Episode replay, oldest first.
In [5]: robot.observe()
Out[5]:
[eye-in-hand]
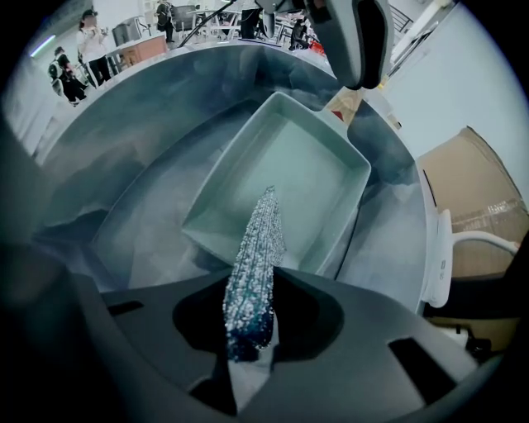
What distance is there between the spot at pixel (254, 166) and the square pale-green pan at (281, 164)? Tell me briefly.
3.4cm or so.
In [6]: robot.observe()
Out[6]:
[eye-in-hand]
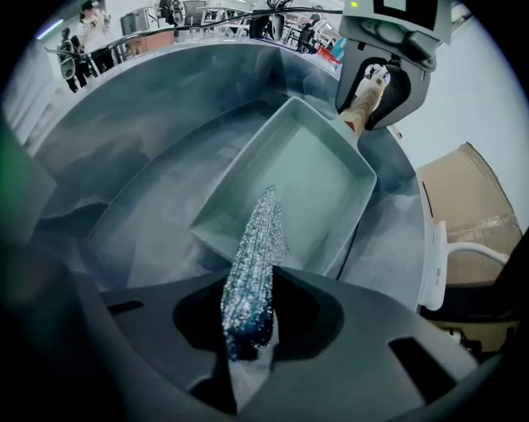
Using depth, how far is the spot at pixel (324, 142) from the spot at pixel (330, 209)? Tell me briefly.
Just about 9.7cm.
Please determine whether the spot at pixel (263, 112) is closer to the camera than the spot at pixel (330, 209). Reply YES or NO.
NO
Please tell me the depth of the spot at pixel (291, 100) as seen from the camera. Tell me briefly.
Depth: 11.7cm.
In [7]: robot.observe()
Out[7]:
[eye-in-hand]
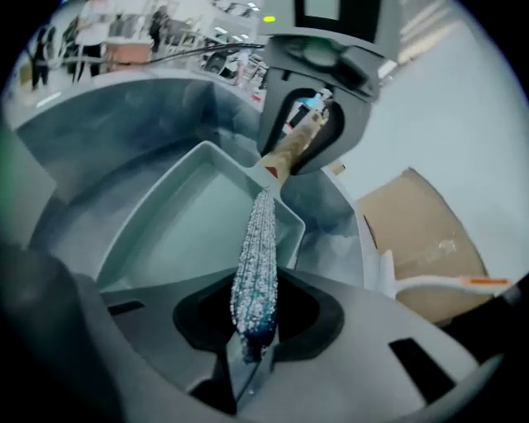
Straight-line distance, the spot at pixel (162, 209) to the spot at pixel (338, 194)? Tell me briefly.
Just about 25.1cm.
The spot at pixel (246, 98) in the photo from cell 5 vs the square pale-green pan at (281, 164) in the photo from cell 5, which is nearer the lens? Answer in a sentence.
The square pale-green pan at (281, 164) in the photo from cell 5 is closer.
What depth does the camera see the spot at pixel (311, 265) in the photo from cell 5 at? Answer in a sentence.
It's 14.3cm away.
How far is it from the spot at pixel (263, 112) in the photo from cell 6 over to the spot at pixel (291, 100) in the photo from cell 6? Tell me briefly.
approx 12.3cm
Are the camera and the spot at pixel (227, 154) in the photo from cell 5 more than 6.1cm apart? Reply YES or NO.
YES
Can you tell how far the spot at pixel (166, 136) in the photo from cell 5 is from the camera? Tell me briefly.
Estimated at 13.6cm.
